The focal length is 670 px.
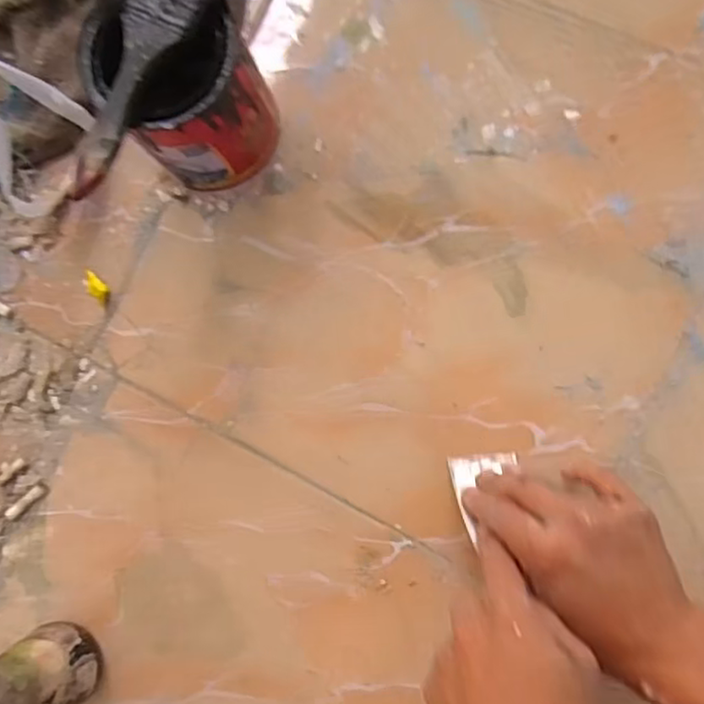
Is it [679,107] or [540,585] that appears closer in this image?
[540,585]

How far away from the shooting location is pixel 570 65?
1.726ft

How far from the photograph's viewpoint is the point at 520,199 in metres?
0.520

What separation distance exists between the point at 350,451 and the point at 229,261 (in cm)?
18.0

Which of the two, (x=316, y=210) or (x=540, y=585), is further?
(x=316, y=210)

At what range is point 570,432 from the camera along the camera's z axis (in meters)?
0.494

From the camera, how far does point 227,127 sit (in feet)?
1.524

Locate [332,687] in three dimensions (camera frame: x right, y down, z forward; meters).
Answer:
(-0.015, 0.252, 0.493)

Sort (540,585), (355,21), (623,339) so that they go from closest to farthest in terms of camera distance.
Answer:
(540,585), (623,339), (355,21)

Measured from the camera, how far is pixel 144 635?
0.518 metres

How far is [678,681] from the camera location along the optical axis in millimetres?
362

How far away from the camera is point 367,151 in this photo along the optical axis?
537mm

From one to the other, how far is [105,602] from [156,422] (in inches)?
5.96

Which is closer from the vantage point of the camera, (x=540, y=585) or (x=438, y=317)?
(x=540, y=585)

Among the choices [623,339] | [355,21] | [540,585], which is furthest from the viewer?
[355,21]

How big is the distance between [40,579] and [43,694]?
0.113 meters

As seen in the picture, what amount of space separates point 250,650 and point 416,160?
1.304ft

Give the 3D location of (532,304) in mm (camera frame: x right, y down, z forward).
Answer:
(133, -34, 510)

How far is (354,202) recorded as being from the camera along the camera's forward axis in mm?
536

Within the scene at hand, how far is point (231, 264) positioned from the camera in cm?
54.2

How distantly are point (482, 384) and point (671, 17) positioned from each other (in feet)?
0.986

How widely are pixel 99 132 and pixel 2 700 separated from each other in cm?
36.9

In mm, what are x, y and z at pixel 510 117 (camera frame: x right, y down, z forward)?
(119, -175, 525)
